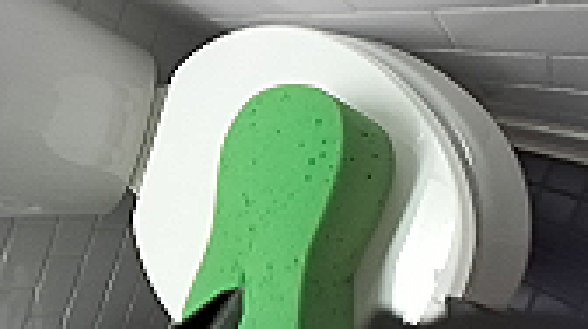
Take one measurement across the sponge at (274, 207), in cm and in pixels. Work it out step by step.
Physical size: about 11.0 cm
Opposite edges: (218, 193), (367, 230)
Size in the image = sqrt((367 - 218)^2 + (230 - 193)^2) = 154 px
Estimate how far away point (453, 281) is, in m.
0.175
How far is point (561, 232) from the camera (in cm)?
48.0
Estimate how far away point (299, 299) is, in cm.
17.1
